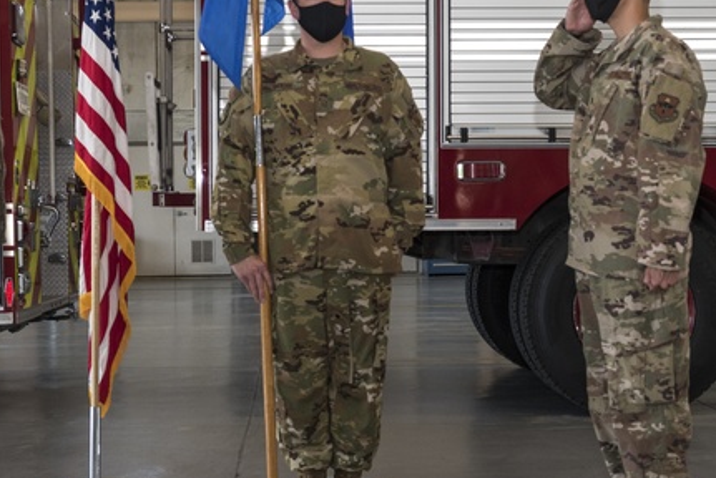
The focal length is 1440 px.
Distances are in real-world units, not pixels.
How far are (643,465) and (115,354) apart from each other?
8.54ft

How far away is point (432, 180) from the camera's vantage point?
708 cm

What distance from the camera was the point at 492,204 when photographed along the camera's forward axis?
703cm

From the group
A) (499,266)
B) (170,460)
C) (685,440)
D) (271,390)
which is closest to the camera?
(685,440)

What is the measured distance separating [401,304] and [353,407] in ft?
36.3

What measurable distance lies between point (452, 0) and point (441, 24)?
130 mm

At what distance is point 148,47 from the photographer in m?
22.6

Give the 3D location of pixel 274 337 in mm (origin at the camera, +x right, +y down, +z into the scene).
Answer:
(-269, 322, 4739)

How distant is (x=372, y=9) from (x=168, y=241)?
1551cm

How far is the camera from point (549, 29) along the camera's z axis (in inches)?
279

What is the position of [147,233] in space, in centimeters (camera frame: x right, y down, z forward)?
(-321, -9, 2225)

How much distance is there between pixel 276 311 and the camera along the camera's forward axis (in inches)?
185

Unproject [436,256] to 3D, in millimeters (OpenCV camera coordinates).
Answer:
(390, 86, 7165)

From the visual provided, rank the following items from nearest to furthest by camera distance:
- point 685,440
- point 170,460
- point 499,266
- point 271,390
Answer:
point 685,440 < point 271,390 < point 170,460 < point 499,266

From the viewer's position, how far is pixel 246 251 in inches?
184

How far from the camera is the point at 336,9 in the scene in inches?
184

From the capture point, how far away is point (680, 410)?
14.0ft

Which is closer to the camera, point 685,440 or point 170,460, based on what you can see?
point 685,440

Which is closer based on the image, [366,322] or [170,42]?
[366,322]

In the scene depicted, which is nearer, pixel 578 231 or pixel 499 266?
pixel 578 231

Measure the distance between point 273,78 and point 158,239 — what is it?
17760 mm

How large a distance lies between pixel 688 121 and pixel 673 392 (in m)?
0.81

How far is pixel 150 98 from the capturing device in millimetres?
7166
